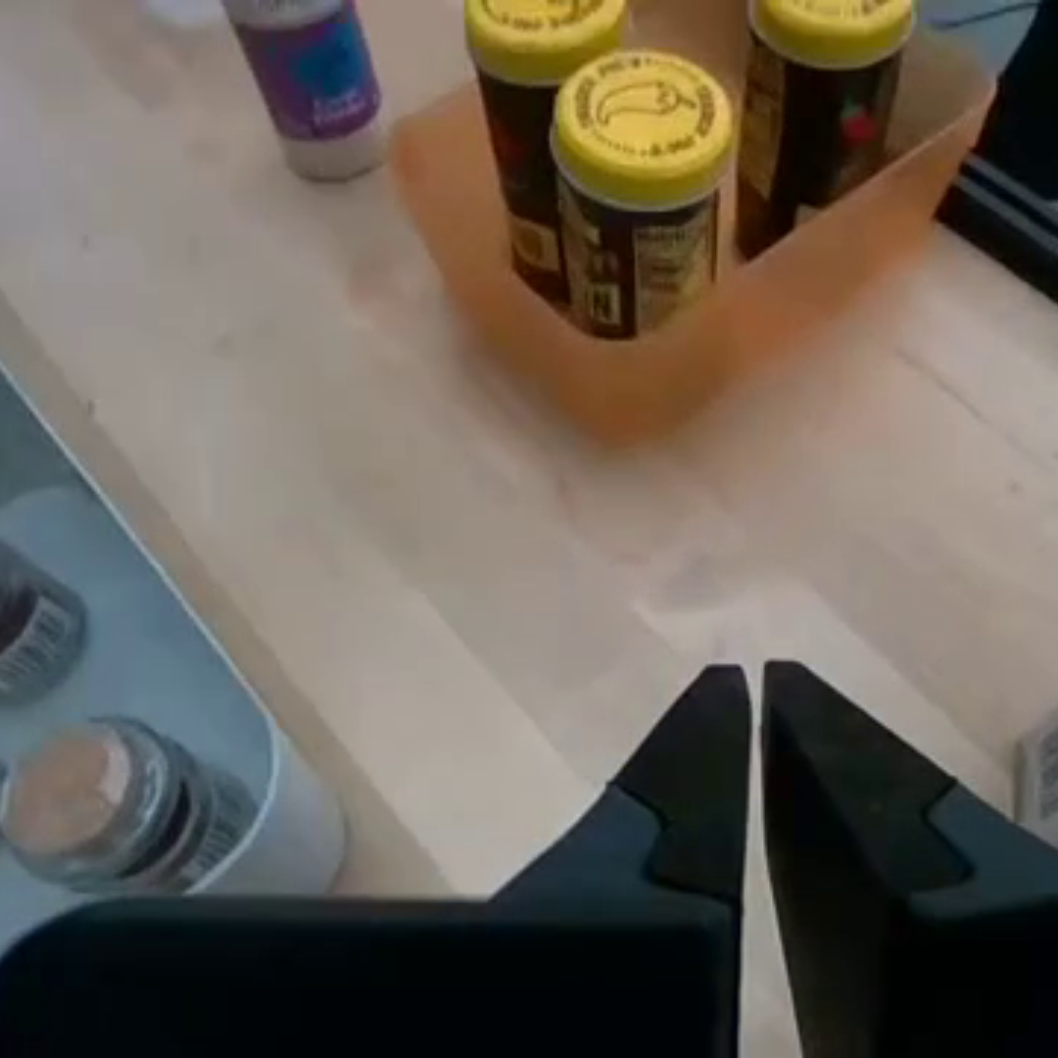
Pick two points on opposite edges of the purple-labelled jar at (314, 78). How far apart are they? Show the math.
Actual span ≈ 4.5 cm
Edge pixels: (263, 99), (372, 55)
Apparent span = √((372 − 263)² + (99 − 55)²) = 118 px
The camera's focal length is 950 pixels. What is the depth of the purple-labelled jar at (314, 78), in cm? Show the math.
Depth = focal length × actual span ÷ apparent span = 950 × 4.5 ÷ 118 = 36.2 cm
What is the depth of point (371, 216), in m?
0.39
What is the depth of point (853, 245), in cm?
32.5
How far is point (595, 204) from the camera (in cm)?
25.6
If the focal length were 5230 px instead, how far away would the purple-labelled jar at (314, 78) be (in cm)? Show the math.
Depth = focal length × actual span ÷ apparent span = 5230 × 4.5 ÷ 118 = 199.4 cm
